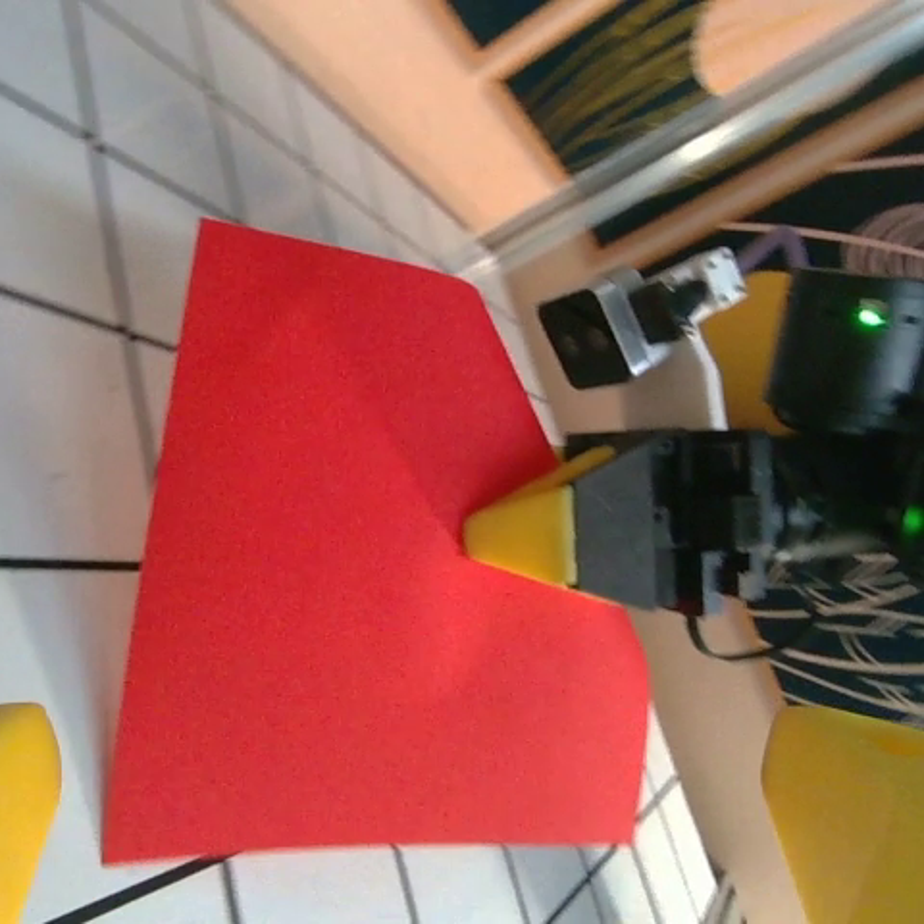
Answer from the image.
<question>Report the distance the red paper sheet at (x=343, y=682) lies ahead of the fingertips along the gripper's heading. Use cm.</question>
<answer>12 centimetres.</answer>
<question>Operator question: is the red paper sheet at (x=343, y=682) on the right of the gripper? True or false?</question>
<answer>False.</answer>
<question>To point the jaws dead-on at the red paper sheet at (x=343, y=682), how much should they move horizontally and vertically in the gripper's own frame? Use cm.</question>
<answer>Left: 2 centimetres; down: 10 centimetres.</answer>
